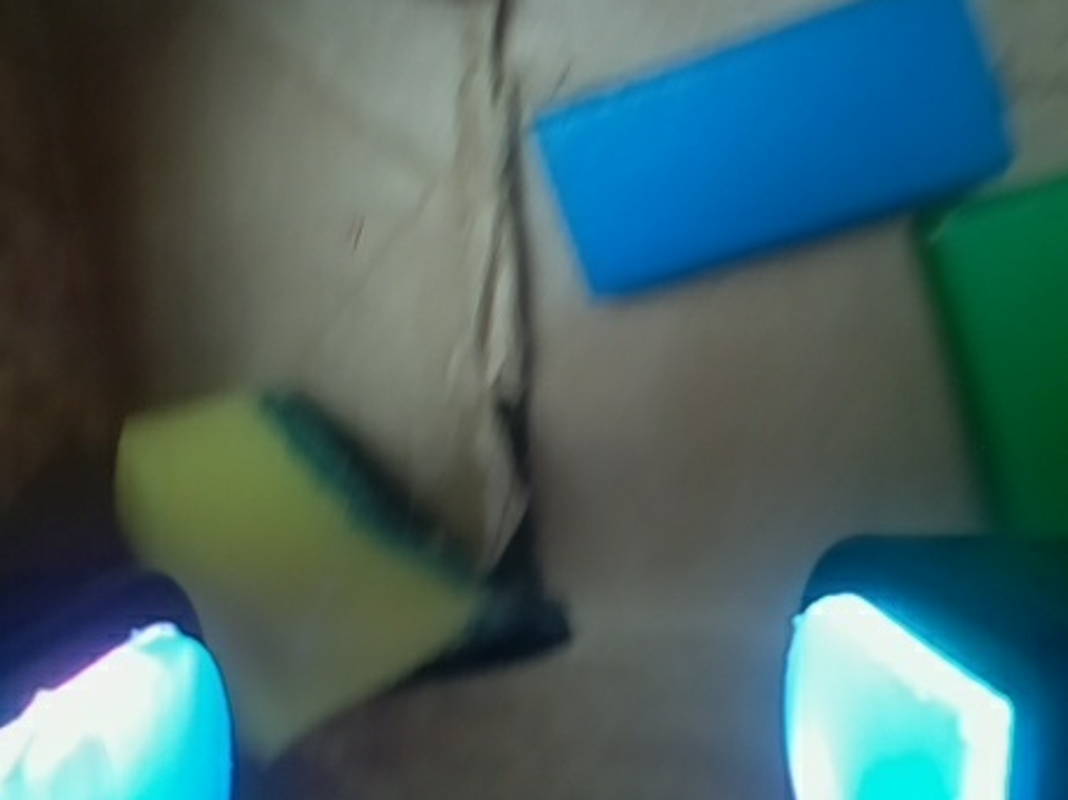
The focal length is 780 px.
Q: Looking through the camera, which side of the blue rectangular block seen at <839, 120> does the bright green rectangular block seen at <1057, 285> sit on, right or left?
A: Right
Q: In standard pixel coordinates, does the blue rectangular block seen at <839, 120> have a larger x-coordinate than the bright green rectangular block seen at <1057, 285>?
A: No
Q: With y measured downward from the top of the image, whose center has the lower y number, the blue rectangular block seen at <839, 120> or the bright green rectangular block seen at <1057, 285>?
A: The blue rectangular block
